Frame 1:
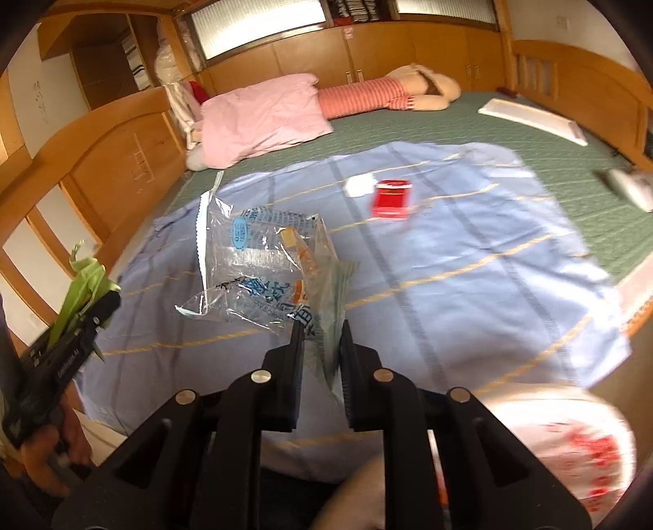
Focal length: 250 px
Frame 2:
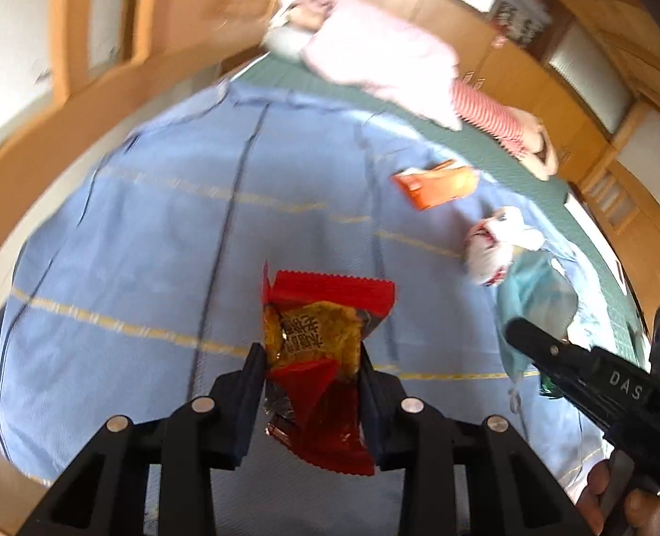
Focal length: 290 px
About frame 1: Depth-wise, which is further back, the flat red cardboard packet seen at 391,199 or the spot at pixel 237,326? the flat red cardboard packet seen at 391,199
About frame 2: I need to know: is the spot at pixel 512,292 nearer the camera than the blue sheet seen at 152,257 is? Yep
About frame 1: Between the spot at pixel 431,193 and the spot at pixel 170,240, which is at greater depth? It would be the spot at pixel 170,240.
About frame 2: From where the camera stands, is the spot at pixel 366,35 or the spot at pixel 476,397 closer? Pretty sure it's the spot at pixel 476,397.
